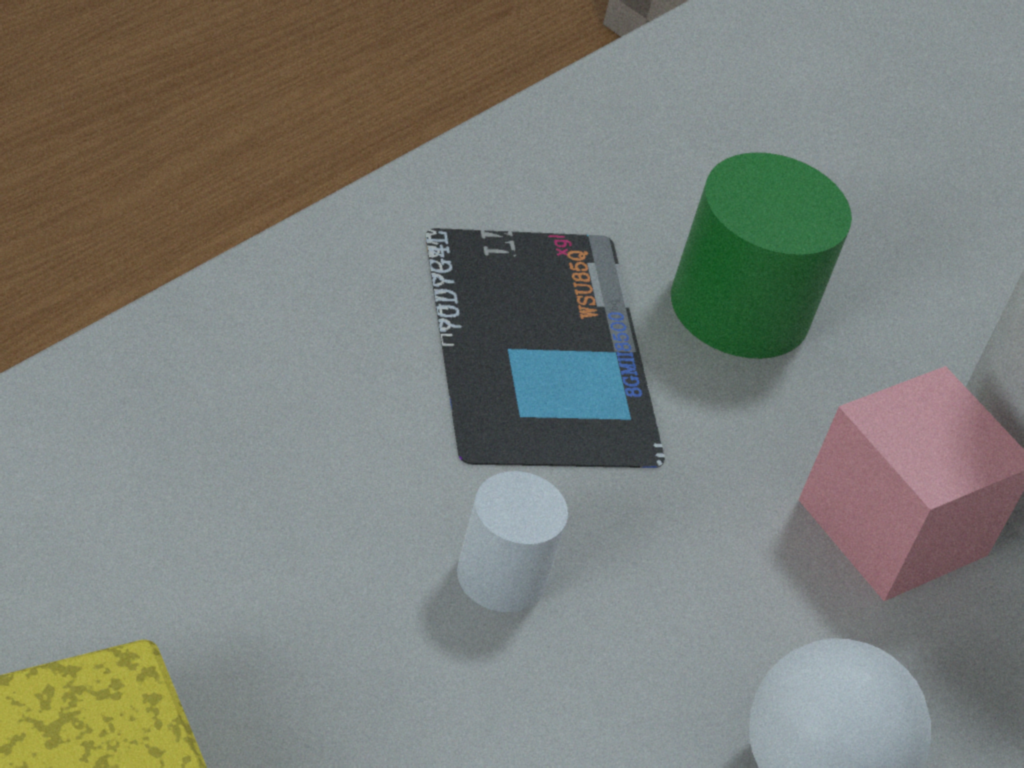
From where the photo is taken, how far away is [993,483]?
0.502 meters

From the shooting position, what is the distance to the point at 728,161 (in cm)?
56.2

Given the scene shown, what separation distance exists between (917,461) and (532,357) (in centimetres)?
10.8

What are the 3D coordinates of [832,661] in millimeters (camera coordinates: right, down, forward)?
(69, 60, 452)

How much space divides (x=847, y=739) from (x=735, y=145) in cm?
24.0

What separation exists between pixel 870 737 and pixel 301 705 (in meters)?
0.125

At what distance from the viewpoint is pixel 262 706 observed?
46.4cm

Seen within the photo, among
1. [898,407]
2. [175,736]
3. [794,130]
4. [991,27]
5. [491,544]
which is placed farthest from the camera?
[991,27]

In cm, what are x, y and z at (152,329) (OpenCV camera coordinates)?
(-9.2, -1.4, 53.6)

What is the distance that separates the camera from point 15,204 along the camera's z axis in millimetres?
1846

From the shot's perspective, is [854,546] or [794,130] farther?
[794,130]

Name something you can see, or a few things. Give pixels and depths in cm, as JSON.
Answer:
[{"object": "cylinder", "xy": [511, 541], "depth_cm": 47.5}]

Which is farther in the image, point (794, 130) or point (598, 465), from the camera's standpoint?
point (794, 130)

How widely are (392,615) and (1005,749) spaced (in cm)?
14.8

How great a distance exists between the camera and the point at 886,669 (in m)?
0.452

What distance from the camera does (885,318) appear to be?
0.590 m

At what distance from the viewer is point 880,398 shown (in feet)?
1.690

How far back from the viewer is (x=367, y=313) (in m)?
0.554
